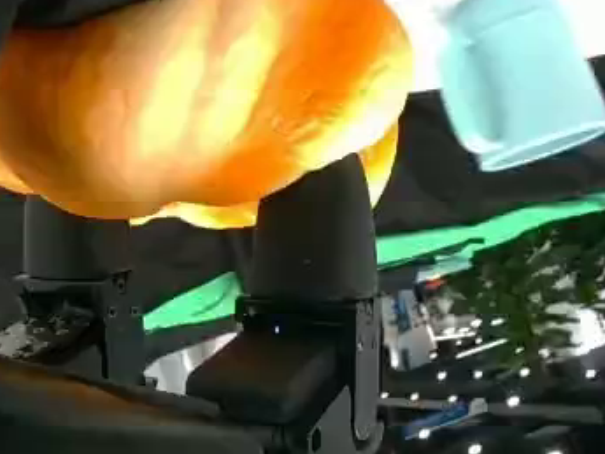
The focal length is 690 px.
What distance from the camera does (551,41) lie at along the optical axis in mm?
394

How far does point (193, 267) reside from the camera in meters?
0.81

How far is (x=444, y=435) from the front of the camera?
6252mm

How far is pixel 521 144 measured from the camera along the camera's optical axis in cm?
39.0

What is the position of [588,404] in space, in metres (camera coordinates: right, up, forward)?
(2.344, -1.462, 5.658)

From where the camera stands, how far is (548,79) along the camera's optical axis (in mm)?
389

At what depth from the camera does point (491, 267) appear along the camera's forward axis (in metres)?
4.23

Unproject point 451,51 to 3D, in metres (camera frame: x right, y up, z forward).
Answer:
(0.085, 0.101, 0.405)

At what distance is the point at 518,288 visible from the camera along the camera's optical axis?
4182mm

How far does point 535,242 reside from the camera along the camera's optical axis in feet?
13.40

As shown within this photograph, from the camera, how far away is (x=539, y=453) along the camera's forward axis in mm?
5852
